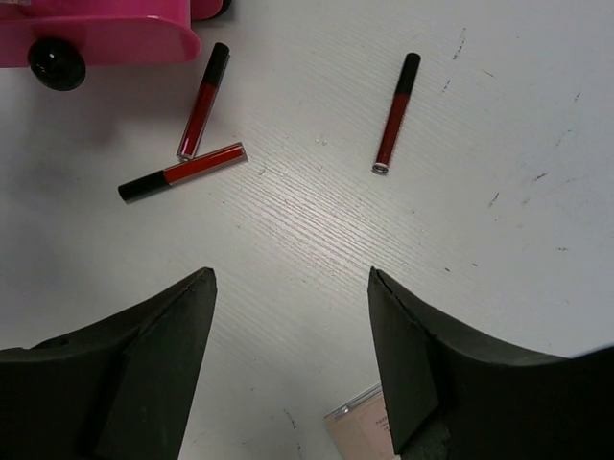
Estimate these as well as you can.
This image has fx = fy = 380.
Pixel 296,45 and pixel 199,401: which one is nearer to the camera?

pixel 199,401

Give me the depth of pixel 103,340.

approximately 8cm

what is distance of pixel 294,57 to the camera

approximately 32cm

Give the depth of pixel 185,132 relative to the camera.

approximately 31cm

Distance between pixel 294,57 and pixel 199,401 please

approximately 29cm

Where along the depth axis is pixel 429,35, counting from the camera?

approximately 32cm

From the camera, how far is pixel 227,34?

approximately 33cm

